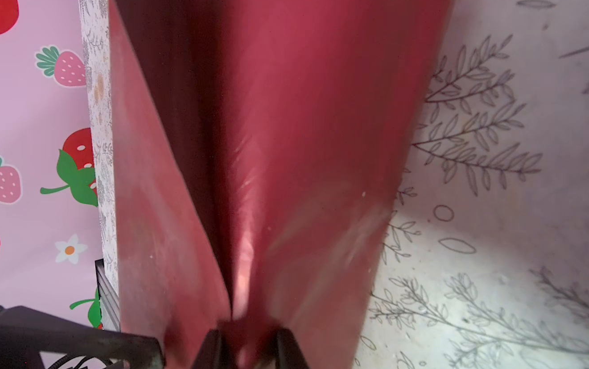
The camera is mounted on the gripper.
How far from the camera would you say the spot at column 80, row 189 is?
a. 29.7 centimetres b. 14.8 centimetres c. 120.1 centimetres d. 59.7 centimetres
d
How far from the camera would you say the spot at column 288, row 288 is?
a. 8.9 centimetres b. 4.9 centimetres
a
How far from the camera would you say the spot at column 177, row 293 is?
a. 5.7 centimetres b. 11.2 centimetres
b
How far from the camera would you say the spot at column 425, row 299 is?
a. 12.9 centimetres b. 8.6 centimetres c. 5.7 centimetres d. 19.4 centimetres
a
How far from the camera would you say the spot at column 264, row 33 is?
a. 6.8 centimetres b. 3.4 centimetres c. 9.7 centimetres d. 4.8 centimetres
a
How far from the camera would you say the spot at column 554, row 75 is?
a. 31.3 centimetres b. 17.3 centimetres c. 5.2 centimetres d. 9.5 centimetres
d
